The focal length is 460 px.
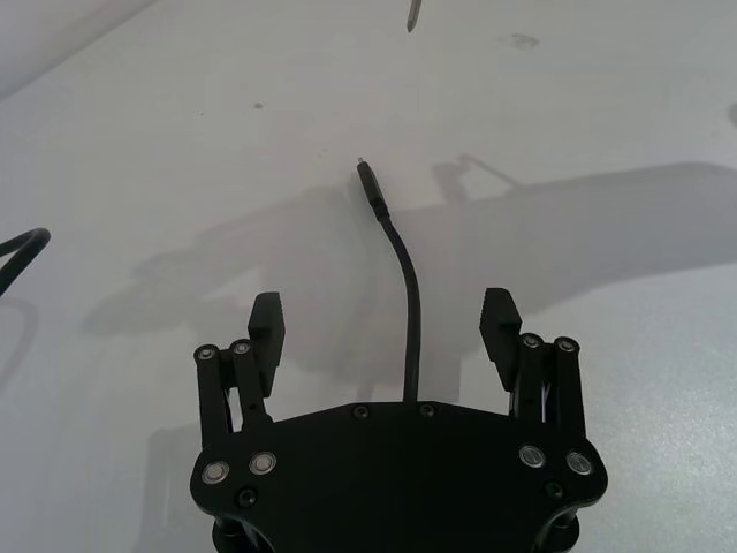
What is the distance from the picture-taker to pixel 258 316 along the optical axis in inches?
6.21

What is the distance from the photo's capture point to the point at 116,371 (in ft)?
0.633

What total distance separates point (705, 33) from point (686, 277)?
0.671ft

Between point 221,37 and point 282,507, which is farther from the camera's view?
point 221,37

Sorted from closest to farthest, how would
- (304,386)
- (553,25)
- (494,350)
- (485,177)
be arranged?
1. (494,350)
2. (304,386)
3. (485,177)
4. (553,25)

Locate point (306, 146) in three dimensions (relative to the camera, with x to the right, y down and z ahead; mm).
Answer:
(-36, -78, 264)

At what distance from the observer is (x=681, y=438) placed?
0.525ft

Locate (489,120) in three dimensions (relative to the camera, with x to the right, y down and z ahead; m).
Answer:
(0.070, -0.094, 0.264)

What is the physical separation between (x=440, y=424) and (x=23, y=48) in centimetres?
41.6

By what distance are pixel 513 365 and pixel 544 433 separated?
4.5cm

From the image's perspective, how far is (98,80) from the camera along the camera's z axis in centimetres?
32.5

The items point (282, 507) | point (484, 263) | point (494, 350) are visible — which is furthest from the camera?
point (484, 263)

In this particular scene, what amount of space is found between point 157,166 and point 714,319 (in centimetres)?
29.1

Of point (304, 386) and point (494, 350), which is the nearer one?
point (494, 350)

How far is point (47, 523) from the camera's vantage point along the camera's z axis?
0.530ft

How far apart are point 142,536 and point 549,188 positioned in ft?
0.759

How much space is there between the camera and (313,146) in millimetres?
264

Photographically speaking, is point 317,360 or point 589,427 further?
point 317,360

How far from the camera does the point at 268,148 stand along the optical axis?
26.6 cm

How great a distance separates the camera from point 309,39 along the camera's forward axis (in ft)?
1.087

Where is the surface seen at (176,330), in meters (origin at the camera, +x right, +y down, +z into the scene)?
(-0.086, 0.022, 0.202)

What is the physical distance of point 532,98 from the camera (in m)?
0.272

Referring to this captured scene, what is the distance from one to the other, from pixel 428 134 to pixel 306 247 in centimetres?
10.2
